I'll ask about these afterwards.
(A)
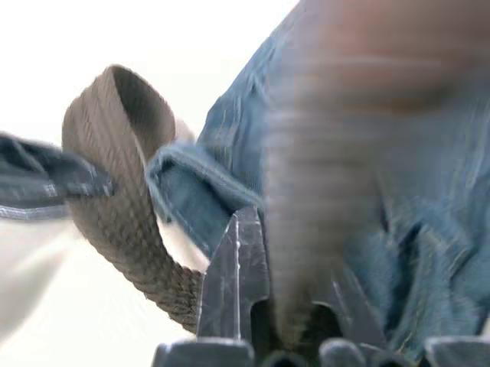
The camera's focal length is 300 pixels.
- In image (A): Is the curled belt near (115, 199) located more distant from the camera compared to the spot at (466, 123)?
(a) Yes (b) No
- b
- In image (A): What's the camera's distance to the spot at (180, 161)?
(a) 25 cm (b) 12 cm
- b
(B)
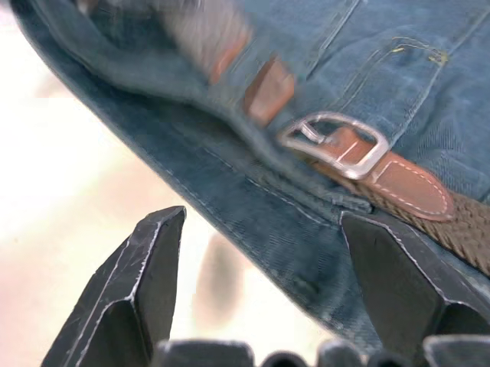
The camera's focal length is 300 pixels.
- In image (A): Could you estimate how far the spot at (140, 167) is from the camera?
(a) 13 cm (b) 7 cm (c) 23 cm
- a
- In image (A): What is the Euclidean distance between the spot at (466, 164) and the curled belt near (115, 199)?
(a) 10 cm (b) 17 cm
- b
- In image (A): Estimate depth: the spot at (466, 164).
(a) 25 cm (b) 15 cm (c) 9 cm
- b
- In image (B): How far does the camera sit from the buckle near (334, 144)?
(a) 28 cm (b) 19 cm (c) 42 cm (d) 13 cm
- d
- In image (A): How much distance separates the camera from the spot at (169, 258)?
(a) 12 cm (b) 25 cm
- a
